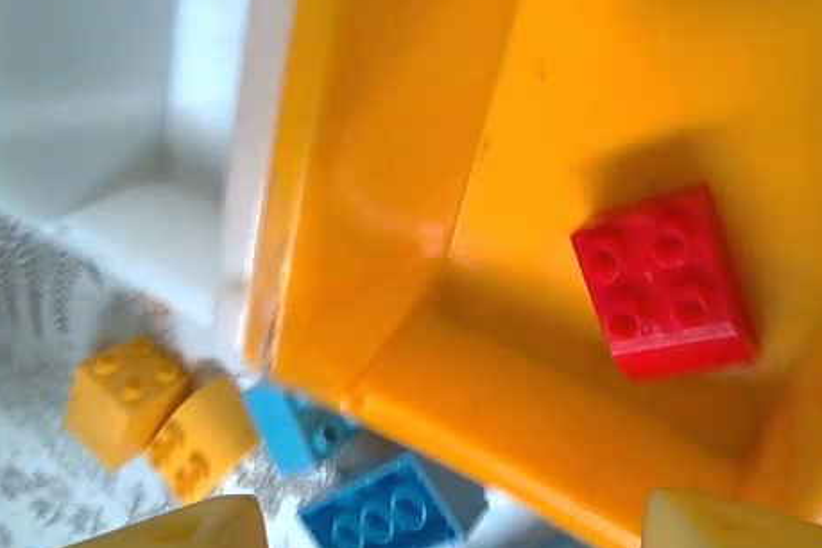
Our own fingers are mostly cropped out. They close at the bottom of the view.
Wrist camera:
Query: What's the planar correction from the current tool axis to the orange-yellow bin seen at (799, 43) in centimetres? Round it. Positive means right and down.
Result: (8, -5)
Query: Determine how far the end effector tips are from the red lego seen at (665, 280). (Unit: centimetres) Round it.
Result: 9
